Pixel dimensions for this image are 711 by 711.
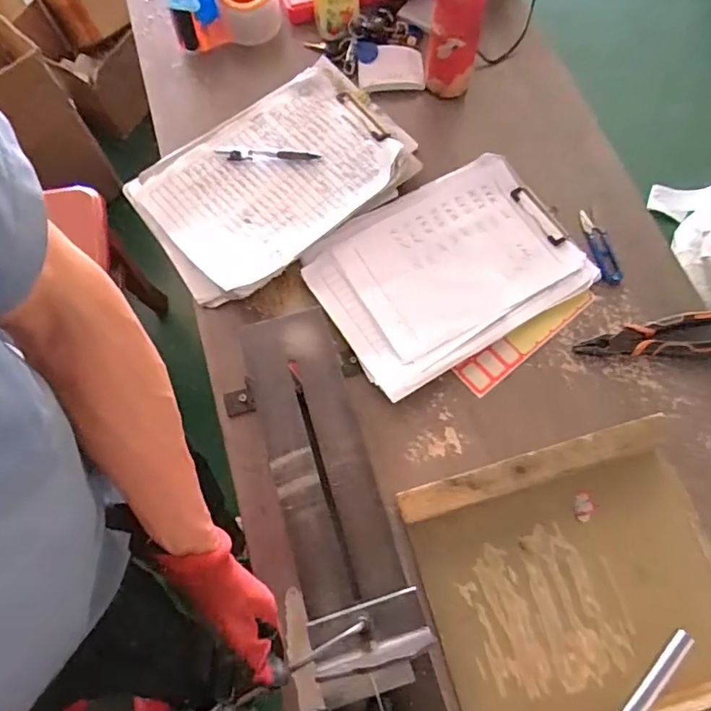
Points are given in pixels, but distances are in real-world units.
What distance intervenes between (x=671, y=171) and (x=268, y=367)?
59.83 inches

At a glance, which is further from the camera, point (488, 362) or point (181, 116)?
point (181, 116)

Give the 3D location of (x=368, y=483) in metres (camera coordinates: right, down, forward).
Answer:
(0.013, 0.129, 0.543)

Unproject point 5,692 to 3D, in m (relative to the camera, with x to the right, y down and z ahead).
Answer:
(-0.207, 0.199, 0.317)

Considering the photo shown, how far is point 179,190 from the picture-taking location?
0.688m

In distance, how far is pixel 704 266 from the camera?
1218mm

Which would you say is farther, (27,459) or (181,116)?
(181,116)

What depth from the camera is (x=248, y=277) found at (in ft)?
2.057

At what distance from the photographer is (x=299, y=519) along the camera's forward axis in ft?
1.746

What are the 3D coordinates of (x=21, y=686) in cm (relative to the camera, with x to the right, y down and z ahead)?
(-21.1, 20.9, 33.8)

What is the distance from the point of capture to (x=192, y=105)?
80.2 cm

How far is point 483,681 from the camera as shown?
508 mm

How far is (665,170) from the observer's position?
1.589 metres

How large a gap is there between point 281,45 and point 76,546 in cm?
73.9

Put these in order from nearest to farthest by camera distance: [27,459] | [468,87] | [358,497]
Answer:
1. [27,459]
2. [358,497]
3. [468,87]

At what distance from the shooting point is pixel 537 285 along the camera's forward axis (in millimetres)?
640

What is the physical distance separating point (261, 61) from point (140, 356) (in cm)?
62.9

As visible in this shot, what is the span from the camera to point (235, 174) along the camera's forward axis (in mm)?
693

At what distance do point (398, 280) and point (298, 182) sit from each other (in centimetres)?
18.1

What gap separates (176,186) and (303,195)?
164mm

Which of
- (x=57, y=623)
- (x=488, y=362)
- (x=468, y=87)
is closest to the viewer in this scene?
(x=57, y=623)

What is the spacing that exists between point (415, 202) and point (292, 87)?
23.5 centimetres

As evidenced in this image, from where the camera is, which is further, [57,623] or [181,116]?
[181,116]
